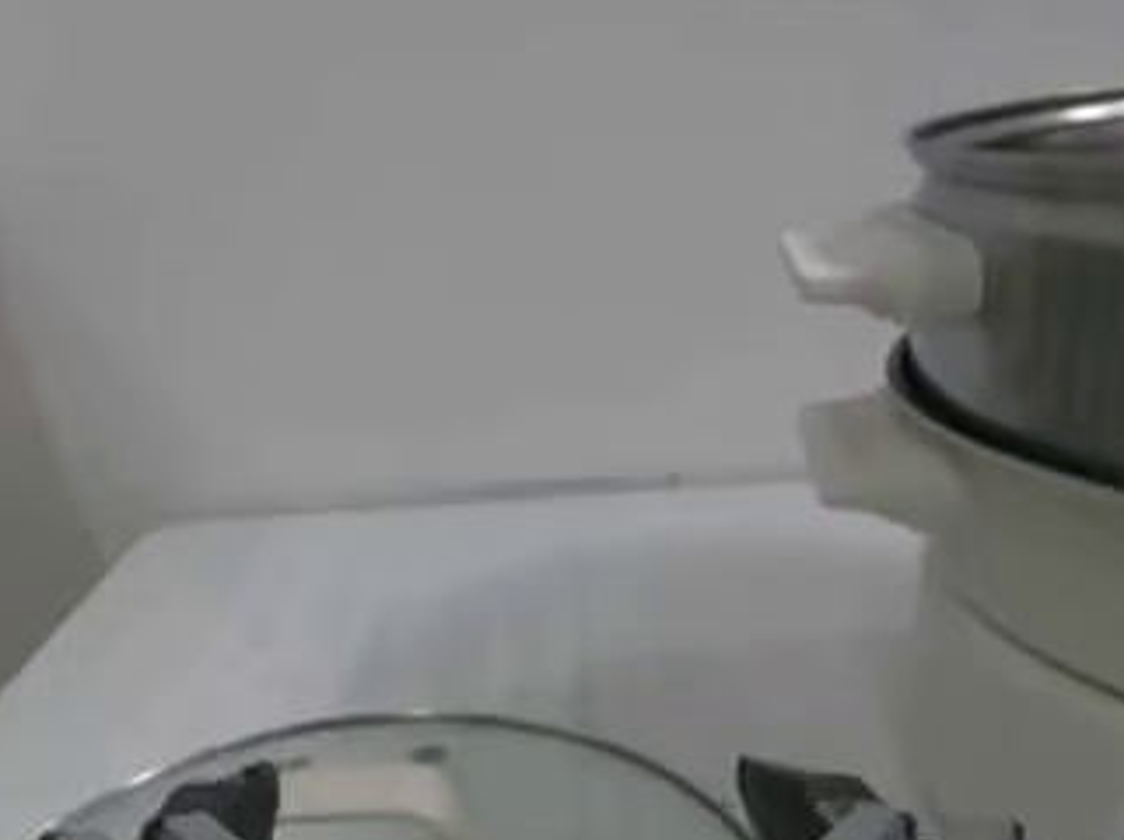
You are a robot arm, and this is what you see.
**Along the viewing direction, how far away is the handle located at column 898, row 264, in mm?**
304 millimeters.

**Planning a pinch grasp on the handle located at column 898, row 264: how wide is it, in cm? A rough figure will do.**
4 centimeters.

